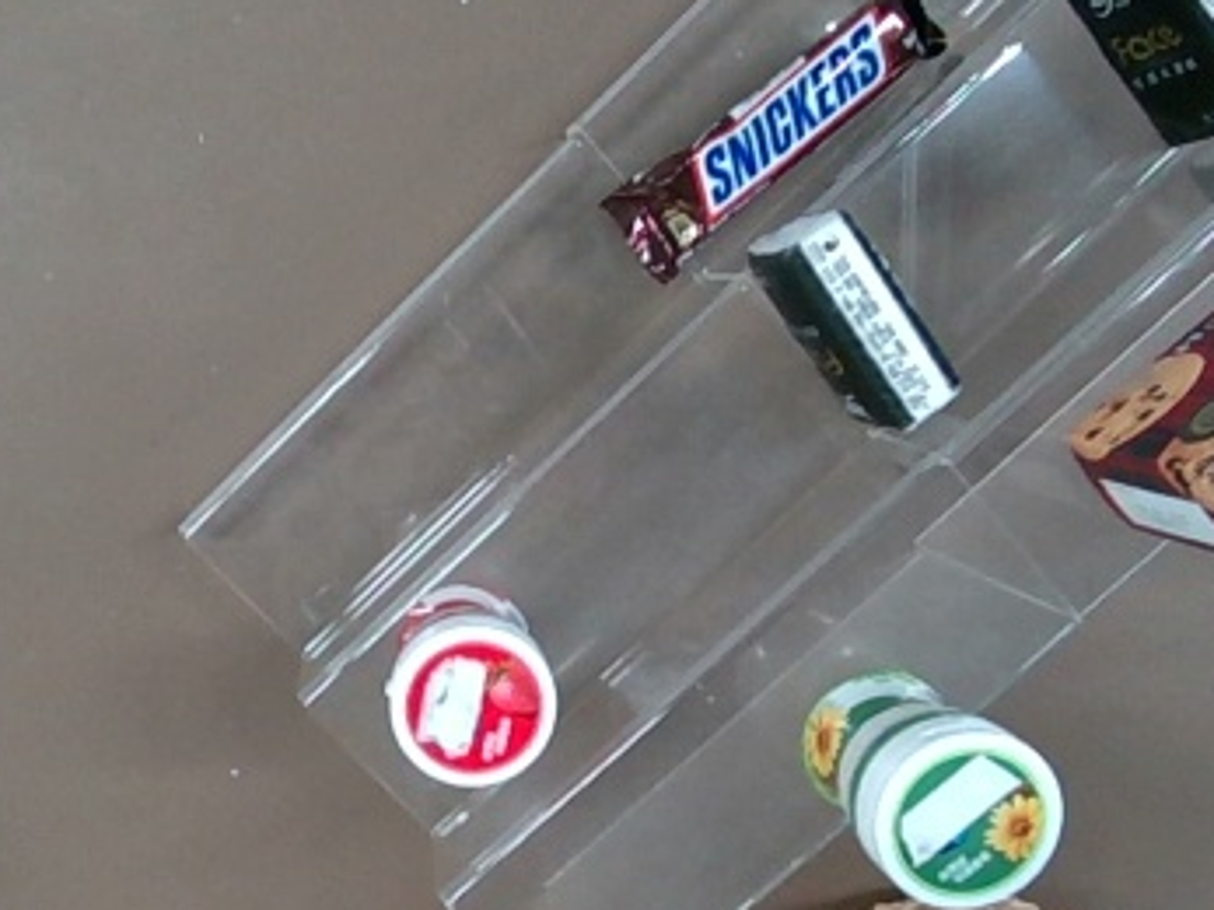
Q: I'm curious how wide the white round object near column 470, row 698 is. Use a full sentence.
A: Width-wise, the white round object near column 470, row 698 comes in at 49 millimetres.
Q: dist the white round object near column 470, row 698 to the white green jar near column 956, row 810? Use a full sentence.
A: The direct distance between the white round object near column 470, row 698 and the white green jar near column 956, row 810 works out to 137 millimetres.
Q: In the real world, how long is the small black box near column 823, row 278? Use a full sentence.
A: In the real world, the longest dimension of the small black box near column 823, row 278 is about 70 millimetres.
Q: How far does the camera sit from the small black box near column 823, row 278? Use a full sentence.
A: The scene depth at the small black box near column 823, row 278 is 400 millimetres.
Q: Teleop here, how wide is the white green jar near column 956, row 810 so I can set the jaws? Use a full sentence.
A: In reality, the white green jar near column 956, row 810 is 47 millimetres wide.
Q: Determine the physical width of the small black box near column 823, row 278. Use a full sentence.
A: To grasp the small black box near column 823, row 278, the gripper must open about 35 millimetres.
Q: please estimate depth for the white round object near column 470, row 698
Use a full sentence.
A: Relative to the camera, the white round object near column 470, row 698 sits at a depth of 409 millimetres.
